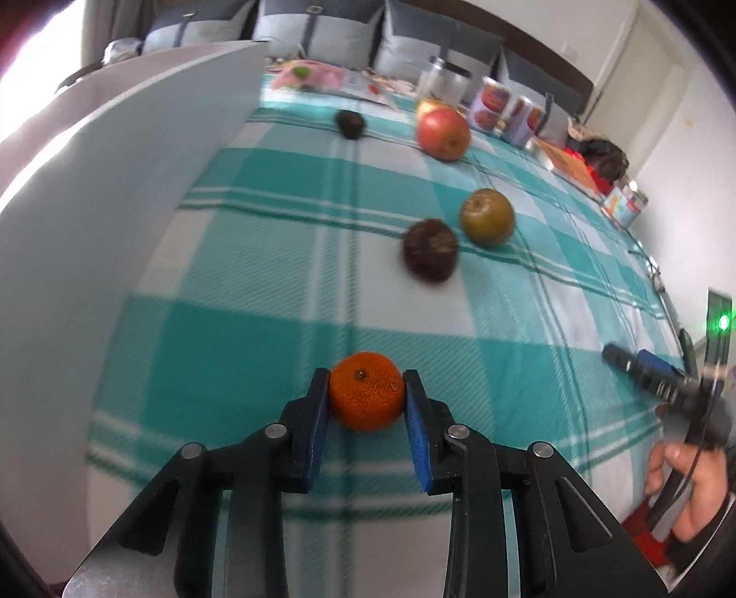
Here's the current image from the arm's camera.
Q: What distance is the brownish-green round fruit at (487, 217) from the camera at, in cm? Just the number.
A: 19.6
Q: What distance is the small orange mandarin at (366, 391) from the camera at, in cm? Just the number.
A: 10.3
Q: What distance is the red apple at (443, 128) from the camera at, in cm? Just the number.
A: 26.7
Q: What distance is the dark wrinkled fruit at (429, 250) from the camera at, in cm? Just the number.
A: 17.2
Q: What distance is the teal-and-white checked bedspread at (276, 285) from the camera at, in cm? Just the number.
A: 15.3
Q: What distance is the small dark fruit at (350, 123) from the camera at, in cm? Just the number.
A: 26.7
